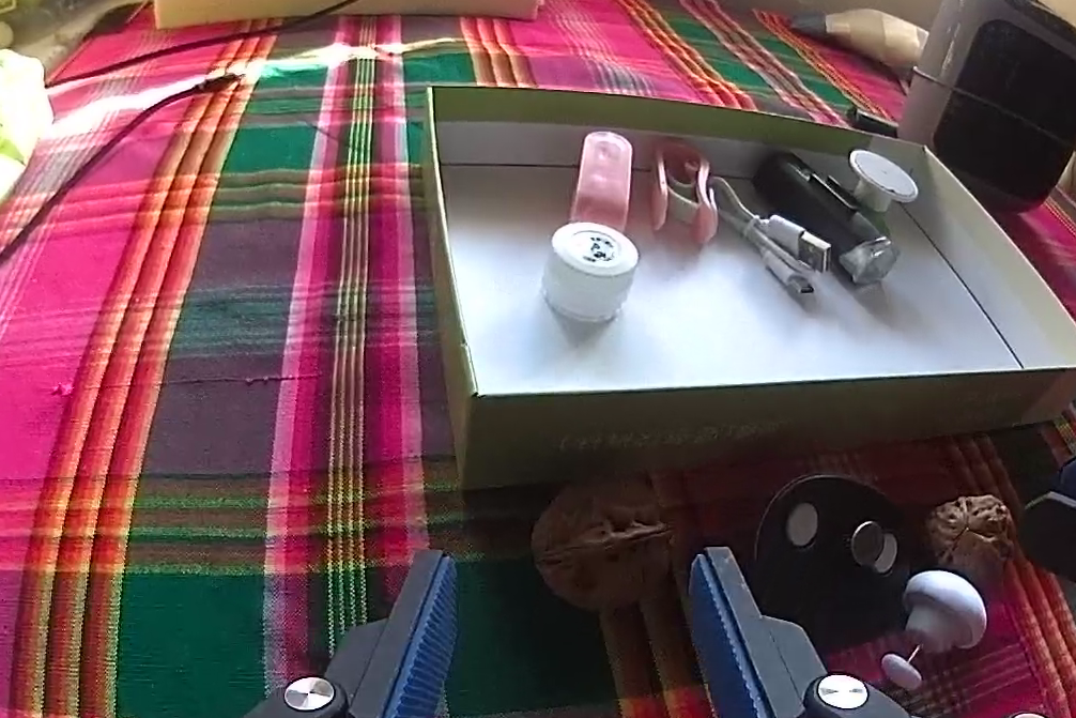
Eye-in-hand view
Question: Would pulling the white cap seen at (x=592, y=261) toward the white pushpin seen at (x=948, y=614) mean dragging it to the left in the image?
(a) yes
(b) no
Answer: b

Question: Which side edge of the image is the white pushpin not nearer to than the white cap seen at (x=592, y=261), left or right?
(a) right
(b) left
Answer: b

